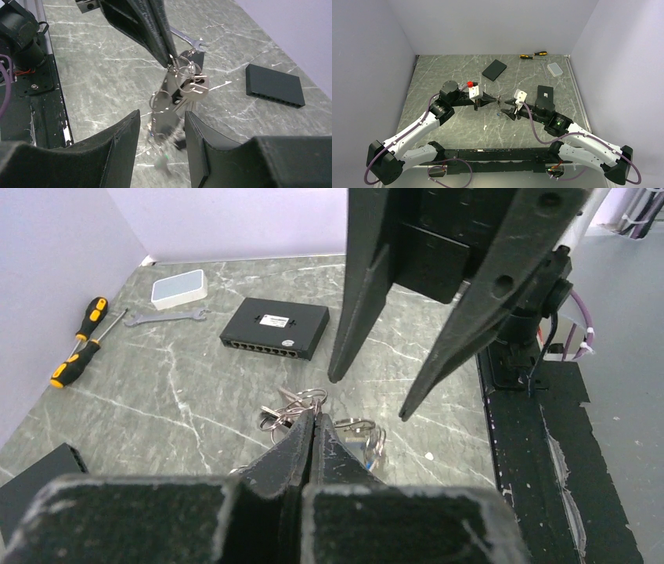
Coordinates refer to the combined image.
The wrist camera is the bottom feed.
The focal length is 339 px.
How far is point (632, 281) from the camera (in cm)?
53.5
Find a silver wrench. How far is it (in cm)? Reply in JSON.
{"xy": [164, 316], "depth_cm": 64.5}
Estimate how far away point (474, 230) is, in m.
0.158
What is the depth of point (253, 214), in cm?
70.2
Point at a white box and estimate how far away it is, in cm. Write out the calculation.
Pixel: (178, 288)
Opposite edges: (150, 297), (205, 282)
Size in pixels = sqrt((205 - 150)^2 + (297 - 282)^2) = 57 px
Actual size ≈ 11.1 cm
Depth = focal length * actual size / size in pixels = 339 * 11.1 / 57 = 66.0 cm
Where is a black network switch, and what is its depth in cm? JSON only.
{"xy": [274, 329], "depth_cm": 55.0}
